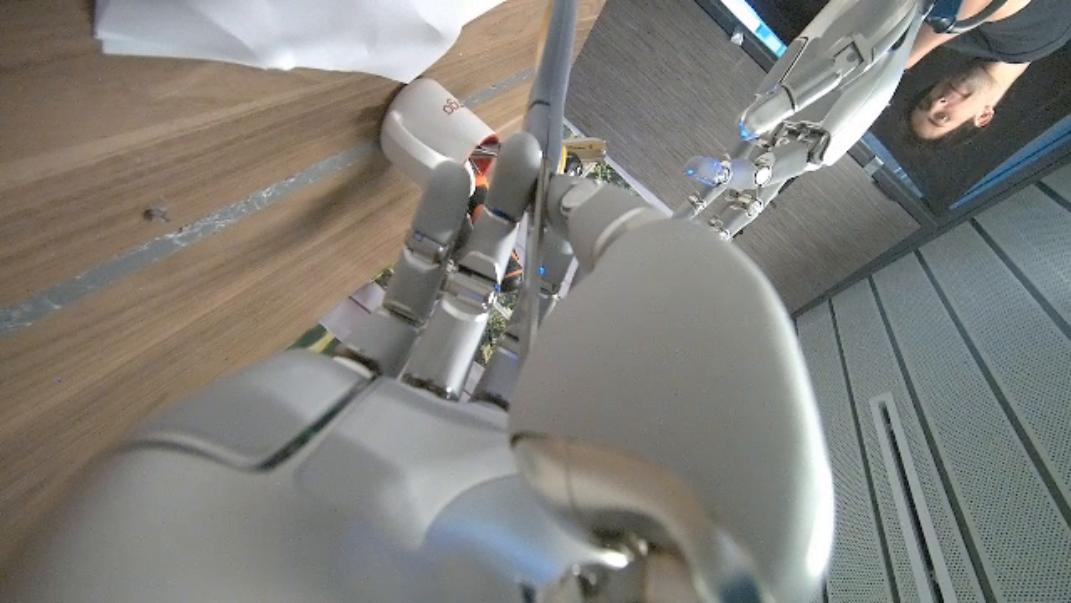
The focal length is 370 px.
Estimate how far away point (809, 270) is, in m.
1.98
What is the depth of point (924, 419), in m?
1.28
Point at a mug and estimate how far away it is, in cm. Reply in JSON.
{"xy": [427, 123], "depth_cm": 35.5}
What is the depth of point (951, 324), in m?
1.40
